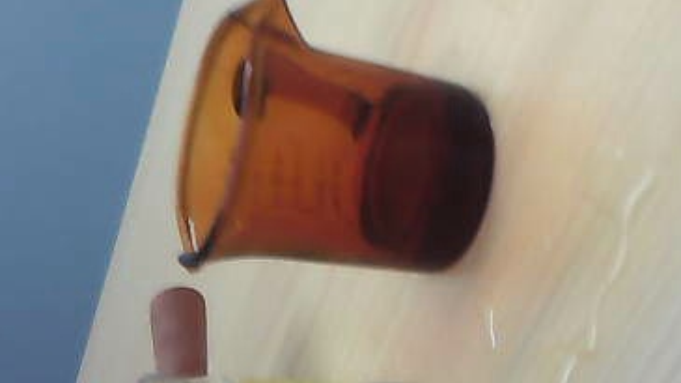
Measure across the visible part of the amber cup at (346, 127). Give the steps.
True size ≈ 7.9 cm
Opposite edges: (188, 126), (490, 129)
Apparent size = √((490 − 188)² + (129 − 126)²) = 302 px
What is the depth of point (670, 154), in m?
0.150
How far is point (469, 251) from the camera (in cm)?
20.6
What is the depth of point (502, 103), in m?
0.204
